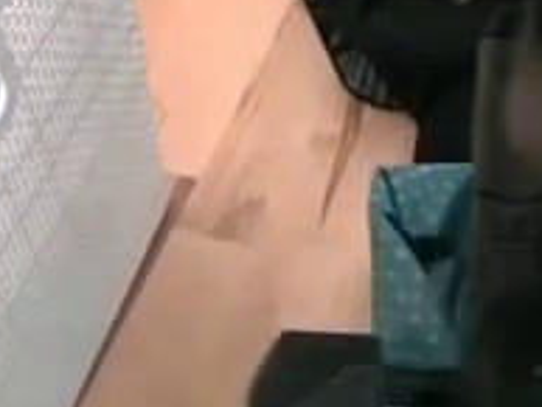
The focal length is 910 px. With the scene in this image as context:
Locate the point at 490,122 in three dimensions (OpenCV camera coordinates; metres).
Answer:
(0.059, -0.022, 0.240)

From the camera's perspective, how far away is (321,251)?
1.493 ft

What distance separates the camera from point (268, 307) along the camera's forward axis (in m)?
0.440

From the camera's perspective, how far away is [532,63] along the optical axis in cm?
20.9

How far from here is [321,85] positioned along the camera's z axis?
52.0 cm

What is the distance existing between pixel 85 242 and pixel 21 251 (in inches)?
2.06

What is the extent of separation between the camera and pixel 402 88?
0.481m

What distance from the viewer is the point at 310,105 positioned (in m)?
0.512

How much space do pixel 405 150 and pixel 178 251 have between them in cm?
13.0

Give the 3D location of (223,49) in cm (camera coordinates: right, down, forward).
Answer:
(-2.5, -8.9, 54.3)

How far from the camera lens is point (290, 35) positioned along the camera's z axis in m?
0.544

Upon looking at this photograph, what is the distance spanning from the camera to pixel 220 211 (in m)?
0.475

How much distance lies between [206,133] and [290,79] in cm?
5.9

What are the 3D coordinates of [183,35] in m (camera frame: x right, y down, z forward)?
(-0.048, -0.098, 0.553)

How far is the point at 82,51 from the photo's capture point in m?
0.339
